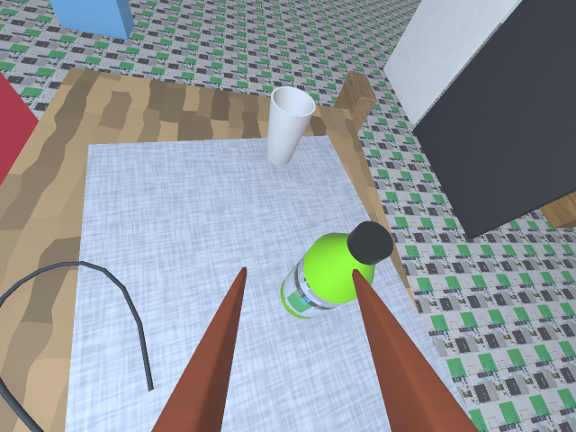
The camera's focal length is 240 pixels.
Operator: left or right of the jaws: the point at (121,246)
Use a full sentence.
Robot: With the gripper as reference, the point at (121,246) sits to the left.
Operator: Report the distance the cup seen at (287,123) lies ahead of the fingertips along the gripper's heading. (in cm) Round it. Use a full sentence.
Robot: The gripper's remaining advance to be level with the cup seen at (287,123) is 25 centimeters.
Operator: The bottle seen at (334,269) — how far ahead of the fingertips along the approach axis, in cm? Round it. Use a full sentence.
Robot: To be level with the bottle seen at (334,269), the gripper must still advance 4 centimeters.
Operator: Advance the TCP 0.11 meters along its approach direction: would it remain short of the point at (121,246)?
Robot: Yes
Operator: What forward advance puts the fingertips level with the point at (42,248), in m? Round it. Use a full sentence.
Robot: For the fingertips to be even with the point at (42,248), the arm must advance 0.12 meters.
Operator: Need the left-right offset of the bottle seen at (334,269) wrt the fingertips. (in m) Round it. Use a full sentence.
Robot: The TCP must translate sideways to align with the bottle seen at (334,269), by 0.03 meters right.
